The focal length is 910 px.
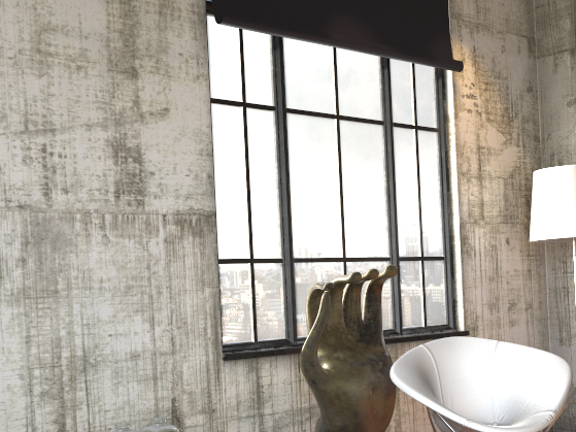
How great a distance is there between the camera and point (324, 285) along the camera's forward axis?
18.1ft

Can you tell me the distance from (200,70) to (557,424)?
4.68 m

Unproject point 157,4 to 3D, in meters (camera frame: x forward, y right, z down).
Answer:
(5.62, -0.79, -1.27)

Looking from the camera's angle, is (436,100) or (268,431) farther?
(436,100)

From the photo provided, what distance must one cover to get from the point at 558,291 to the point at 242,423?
3697 millimetres

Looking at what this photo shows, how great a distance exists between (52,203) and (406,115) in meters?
3.28

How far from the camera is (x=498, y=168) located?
7.91m

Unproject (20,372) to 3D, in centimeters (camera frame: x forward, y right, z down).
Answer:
(475, -142, 83)

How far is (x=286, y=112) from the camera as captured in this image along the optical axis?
6.42 m

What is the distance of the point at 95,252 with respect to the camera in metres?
5.14

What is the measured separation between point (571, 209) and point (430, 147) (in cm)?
120

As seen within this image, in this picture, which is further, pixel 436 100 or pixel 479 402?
pixel 436 100

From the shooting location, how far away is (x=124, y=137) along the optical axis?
536cm

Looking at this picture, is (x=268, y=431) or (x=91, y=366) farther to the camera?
(x=268, y=431)

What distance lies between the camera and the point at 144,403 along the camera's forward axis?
526 centimetres

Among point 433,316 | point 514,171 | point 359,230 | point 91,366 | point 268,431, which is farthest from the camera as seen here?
point 514,171

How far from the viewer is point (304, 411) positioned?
6115mm

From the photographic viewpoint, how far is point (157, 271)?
5.41 meters

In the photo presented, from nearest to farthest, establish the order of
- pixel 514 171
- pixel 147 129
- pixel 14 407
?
pixel 14 407 → pixel 147 129 → pixel 514 171

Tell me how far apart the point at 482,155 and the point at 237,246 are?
2.73 meters

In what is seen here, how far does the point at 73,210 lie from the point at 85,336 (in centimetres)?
71

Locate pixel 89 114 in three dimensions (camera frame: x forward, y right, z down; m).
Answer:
(5.21, -1.13, -0.57)

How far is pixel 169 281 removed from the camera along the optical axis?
5466mm
